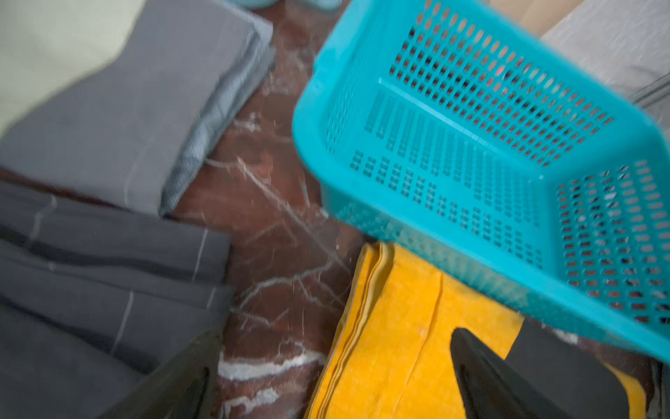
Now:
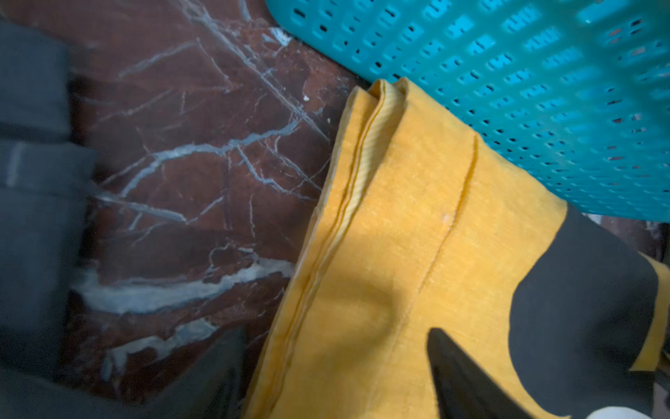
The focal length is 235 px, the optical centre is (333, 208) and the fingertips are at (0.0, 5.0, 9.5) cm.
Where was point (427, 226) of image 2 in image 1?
[410, 337]
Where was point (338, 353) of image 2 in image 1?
out of view
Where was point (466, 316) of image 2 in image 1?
[446, 408]
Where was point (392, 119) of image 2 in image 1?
[385, 271]
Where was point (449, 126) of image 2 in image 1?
[422, 272]
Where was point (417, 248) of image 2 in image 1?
[404, 351]
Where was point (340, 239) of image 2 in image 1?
[355, 343]
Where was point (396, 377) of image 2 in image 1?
out of view
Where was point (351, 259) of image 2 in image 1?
[362, 357]
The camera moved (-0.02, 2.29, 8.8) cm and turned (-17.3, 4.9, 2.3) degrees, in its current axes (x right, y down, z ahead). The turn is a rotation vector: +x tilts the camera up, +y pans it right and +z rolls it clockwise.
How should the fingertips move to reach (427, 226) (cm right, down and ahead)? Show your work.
Match in image 1: (410, 337)
Lens distortion: small
Corrected for the turn = (410, 337) rotated by (17.3, -4.9, -2.3) degrees = (385, 252)
Shift in x = 385 − 427 = -42 px
Pixels from centre = 385 − 333 = 52 px
Depth = (focal length × move right − pixels from centre × move ahead) ÷ shift = (235 × (-0.02) − 52 × 8.8) ÷ (-42) = (-4.7 − 457.6) ÷ (-42) = -462.3 ÷ (-42) = 11.0 cm
Right of the camera = (x − centre x) × depth ÷ focal length = (427 − 333) × 11.0 ÷ 235 = 4.4 cm
Down from the camera = (y − centre y) × depth ÷ focal length = (226 − 208) × 11.0 ÷ 235 = 0.8 cm
Offset = (right, down, depth) − fingertips = (4.4, 0.8, 11.0) − (0.0, 5.0, 9.5) = (4.4, -4.2, 1.5) cm
If I closed now, would that point be between the fingertips? no
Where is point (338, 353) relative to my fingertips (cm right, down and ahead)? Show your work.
Match in image 1: out of view, so can't triangulate
Estimated depth ≈ 9.4 cm
Right of the camera ≈ 0.2 cm
Down from the camera ≈ 5.5 cm
Offset = (right, down, depth) − fingertips = (0.2, 5.5, 9.4) − (0.0, 5.0, 9.5) = (0.2, 0.5, -0.1) cm
If I closed now, would that point be between the fingertips? yes
